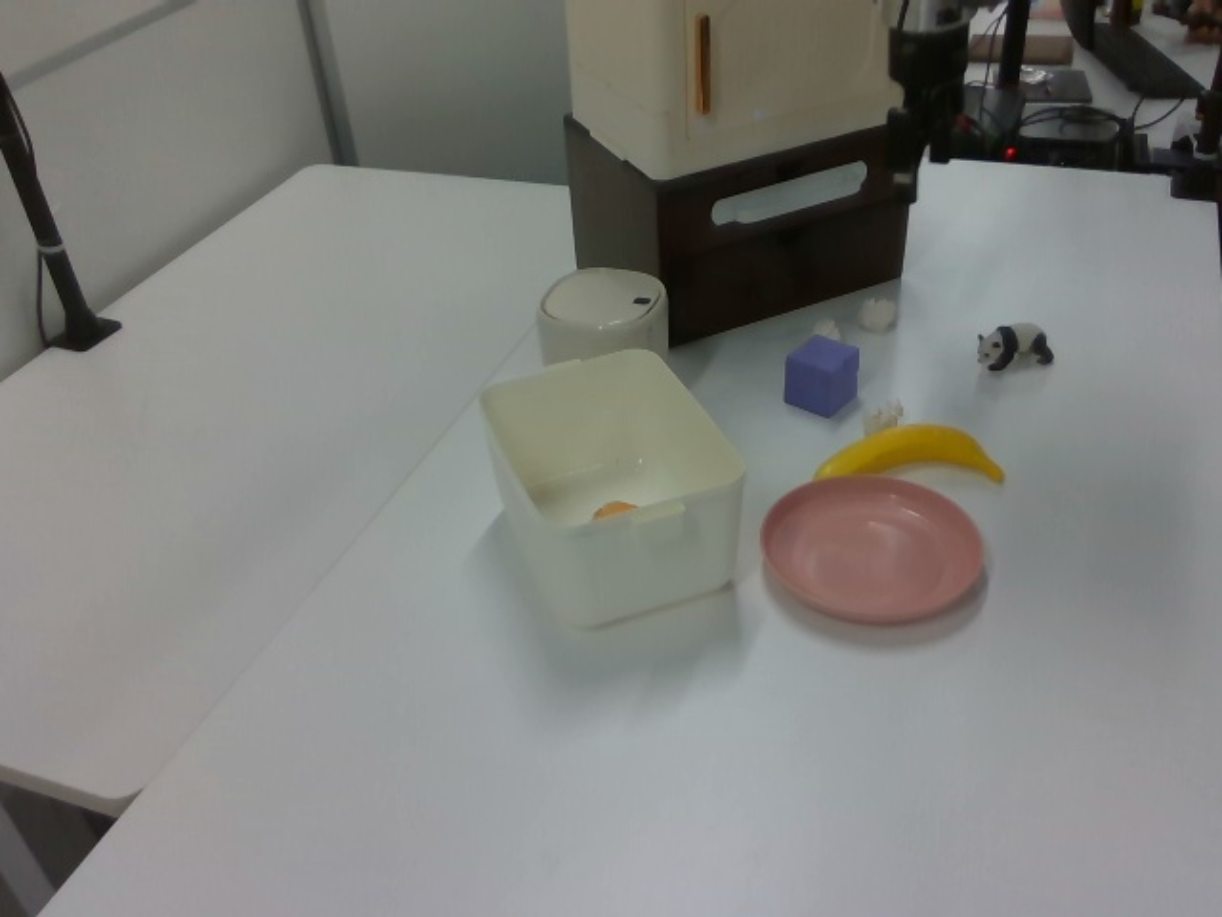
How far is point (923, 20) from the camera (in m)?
1.066
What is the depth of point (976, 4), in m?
0.954
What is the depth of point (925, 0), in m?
1.054
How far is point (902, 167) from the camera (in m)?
1.132
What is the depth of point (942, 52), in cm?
109.0
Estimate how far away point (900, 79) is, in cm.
112.0
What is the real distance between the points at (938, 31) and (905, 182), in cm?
14.4
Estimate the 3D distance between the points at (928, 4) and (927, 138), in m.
0.130
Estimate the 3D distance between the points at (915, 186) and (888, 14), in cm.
16.8
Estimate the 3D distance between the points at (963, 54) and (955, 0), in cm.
14.5
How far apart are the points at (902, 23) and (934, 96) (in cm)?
9.2
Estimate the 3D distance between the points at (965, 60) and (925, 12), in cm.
7.5
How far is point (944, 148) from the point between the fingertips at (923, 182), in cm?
4.8
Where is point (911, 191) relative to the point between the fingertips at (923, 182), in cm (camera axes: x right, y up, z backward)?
-2.3, -1.9, 4.2
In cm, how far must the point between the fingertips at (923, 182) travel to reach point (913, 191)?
5.2
